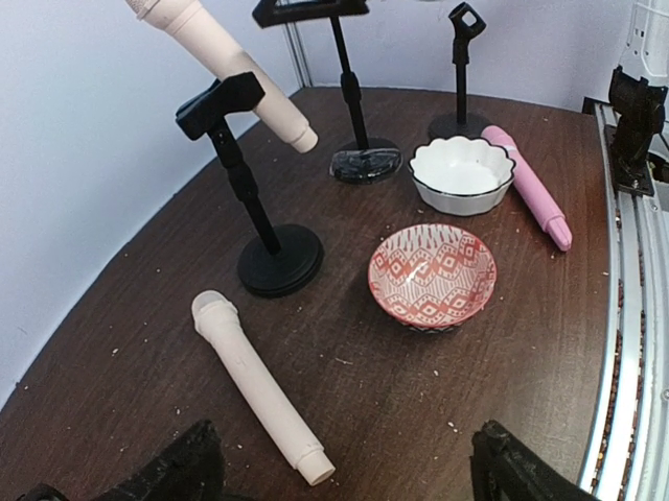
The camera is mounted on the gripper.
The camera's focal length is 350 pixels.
> To grab the cream microphone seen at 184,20, should the operator jog the gripper to the left or right, as seen in the camera image?
Left
> If this picture were projected onto a screen, which side would the white scalloped dish seen at 463,176 be on for the audience in front: right or left?
Right
> If the picture stays fixed, which way must the frame move to put the cream microphone in the centre, left or right?
Left
